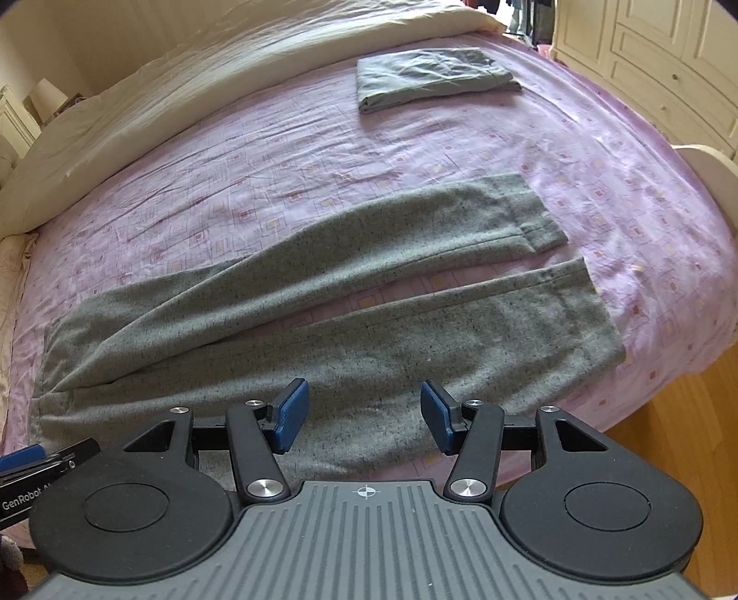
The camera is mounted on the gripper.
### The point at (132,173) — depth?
Somewhere near 0.658 m.

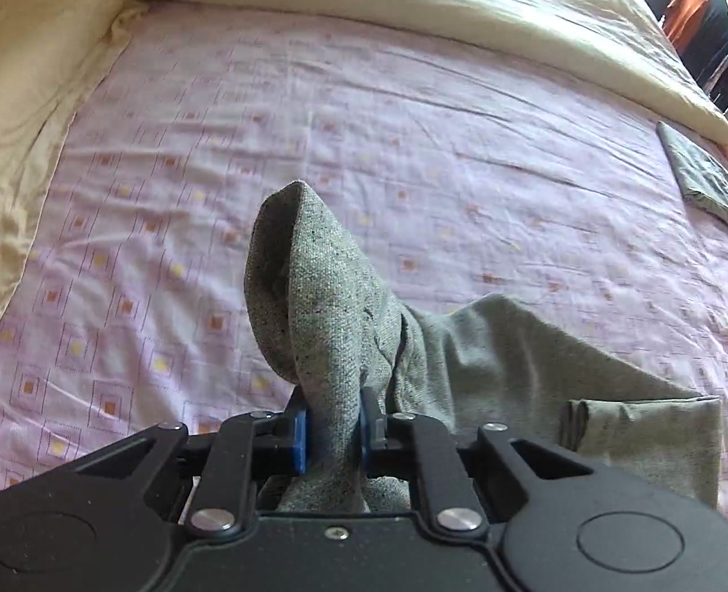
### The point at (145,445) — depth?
Somewhere near 0.082 m.

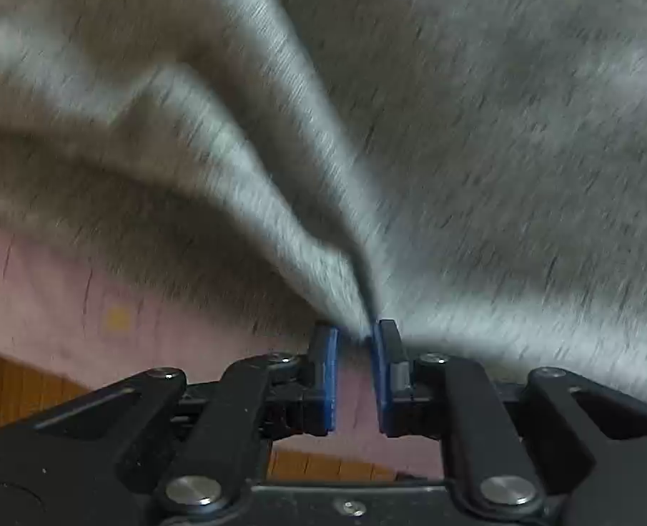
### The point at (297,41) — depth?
Somewhere near 0.162 m.

